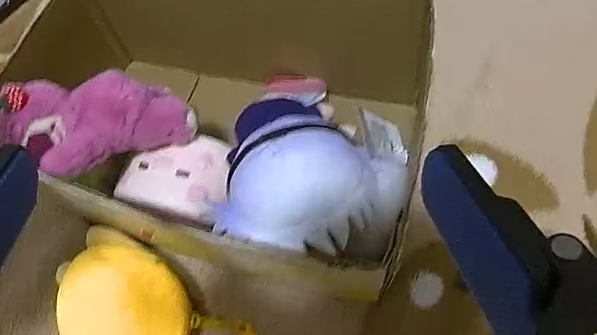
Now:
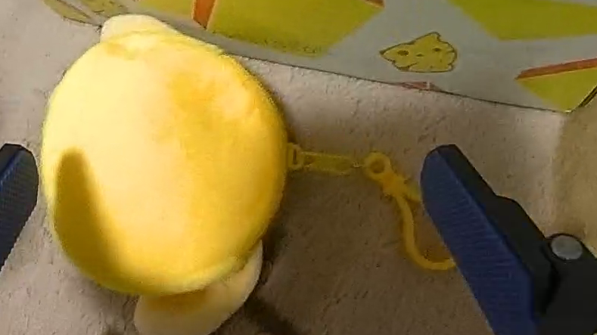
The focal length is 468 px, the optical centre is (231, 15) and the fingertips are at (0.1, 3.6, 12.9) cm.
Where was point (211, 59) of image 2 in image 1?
[150, 265]
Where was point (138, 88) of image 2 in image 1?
[109, 282]
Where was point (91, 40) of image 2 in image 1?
[80, 236]
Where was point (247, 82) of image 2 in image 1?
[171, 278]
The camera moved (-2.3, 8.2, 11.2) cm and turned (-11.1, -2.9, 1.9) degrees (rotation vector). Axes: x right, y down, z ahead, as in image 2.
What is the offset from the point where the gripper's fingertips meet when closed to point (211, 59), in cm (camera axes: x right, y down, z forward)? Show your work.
Same point in image 1: (150, 265)
Lens distortion: too large to triangulate
Estimated depth ≈ 15.0 cm
Right of the camera = (x - centre x) * depth / focal length = (211 - 231) * 15.0 / 468 = -0.6 cm
Down from the camera = (y - centre y) * depth / focal length = (59 - 15) * 15.0 / 468 = 1.4 cm
Offset = (right, down, depth) - fingertips = (-0.6, 1.4, 15.0) - (0.1, 3.6, 12.9) = (-0.7, -2.2, 2.1) cm
Would the fingertips close on that exact spot? no
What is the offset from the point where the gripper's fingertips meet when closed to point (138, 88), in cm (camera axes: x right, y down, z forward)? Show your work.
Same point in image 1: (109, 282)
Lens distortion: too large to triangulate
Estimated depth ≈ 13.7 cm
Right of the camera = (x - centre x) * depth / focal length = (138 - 231) * 13.7 / 468 = -2.7 cm
Down from the camera = (y - centre y) * depth / focal length = (88 - 15) * 13.7 / 468 = 2.1 cm
Offset = (right, down, depth) - fingertips = (-2.7, 2.1, 13.7) - (0.1, 3.6, 12.9) = (-2.8, -1.5, 0.8) cm
Would the fingertips close on that exact spot? maybe
